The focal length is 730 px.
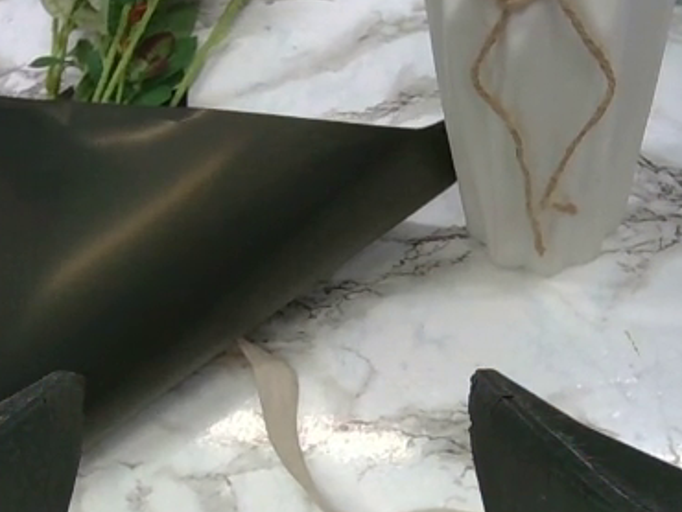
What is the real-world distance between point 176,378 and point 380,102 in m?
0.207

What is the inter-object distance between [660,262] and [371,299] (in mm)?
150

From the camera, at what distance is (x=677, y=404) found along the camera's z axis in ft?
1.141

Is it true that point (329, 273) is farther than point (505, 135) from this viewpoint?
Yes

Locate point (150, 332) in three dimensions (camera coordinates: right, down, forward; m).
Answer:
(-0.093, 0.037, 0.347)

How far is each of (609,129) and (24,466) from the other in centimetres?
22.4

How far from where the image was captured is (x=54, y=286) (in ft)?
1.103

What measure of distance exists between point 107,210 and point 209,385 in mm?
124

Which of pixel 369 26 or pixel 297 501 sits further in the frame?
pixel 369 26

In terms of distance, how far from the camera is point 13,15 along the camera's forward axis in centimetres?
56.1

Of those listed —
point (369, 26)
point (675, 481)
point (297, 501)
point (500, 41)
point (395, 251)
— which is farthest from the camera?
point (369, 26)

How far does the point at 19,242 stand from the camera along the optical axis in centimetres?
34.2

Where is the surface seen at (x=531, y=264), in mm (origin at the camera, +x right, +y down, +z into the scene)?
(97, 5, 374)

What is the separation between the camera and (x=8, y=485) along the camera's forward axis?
0.350 ft

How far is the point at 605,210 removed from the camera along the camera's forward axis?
1.099 feet

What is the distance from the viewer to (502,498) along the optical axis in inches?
4.84

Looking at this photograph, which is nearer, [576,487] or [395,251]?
[576,487]

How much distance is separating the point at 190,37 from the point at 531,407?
1.438ft

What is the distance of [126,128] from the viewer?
13.40 inches

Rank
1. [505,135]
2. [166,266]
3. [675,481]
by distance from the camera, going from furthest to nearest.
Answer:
1. [166,266]
2. [505,135]
3. [675,481]

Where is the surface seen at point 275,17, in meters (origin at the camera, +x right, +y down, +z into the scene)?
(-0.045, -0.161, 0.495)

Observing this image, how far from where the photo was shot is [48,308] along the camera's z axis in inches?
13.27

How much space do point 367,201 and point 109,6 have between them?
0.831 ft
